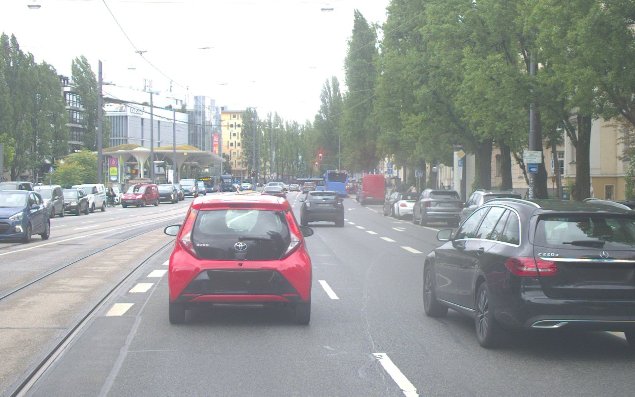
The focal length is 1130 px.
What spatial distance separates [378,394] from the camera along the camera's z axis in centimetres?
863

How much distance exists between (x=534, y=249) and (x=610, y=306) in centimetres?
80

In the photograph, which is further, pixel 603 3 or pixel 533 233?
pixel 603 3

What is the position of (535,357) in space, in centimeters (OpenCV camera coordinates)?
(209, 154, 1075)

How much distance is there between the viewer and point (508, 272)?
9837 mm

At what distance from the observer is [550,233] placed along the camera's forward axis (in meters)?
10.0

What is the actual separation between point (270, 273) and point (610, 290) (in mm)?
3824

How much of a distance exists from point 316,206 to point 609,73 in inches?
576

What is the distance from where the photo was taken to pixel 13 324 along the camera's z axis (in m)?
12.7

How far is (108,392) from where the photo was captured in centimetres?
855

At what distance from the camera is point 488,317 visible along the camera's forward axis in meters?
11.4

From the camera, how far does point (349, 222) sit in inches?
1866

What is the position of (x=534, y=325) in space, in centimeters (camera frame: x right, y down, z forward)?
(192, 113, 990)

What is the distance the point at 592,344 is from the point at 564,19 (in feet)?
94.0

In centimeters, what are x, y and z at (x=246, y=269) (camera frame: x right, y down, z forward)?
(-73, 79, 1203)

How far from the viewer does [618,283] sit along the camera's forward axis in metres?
9.81

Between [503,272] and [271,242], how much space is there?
121 inches

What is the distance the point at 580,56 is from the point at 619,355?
2735 centimetres

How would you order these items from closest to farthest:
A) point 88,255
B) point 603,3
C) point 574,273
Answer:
point 574,273, point 88,255, point 603,3

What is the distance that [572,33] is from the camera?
119 feet

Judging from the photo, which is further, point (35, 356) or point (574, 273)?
point (35, 356)

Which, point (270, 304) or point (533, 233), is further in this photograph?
point (270, 304)

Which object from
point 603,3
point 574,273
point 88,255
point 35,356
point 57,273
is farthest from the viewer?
point 603,3
